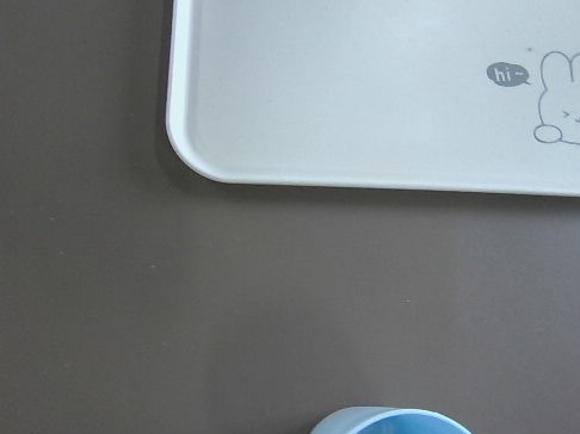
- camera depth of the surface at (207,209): 294 mm
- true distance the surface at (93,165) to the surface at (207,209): 62 mm
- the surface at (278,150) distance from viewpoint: 305 mm
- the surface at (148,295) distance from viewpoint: 282 mm
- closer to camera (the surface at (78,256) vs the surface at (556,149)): The surface at (78,256)
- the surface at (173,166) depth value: 296 mm
